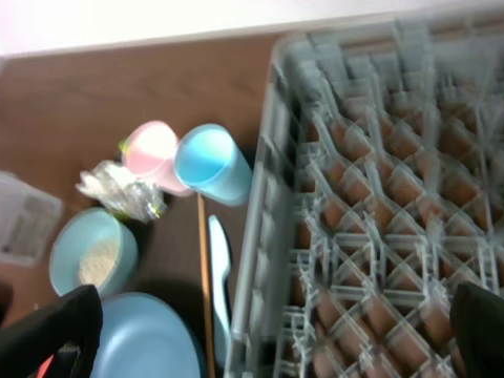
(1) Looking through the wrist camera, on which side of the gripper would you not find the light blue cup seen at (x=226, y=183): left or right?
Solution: right
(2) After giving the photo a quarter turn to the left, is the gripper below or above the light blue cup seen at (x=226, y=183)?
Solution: above
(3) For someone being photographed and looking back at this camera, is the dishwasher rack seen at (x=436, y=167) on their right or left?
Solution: left
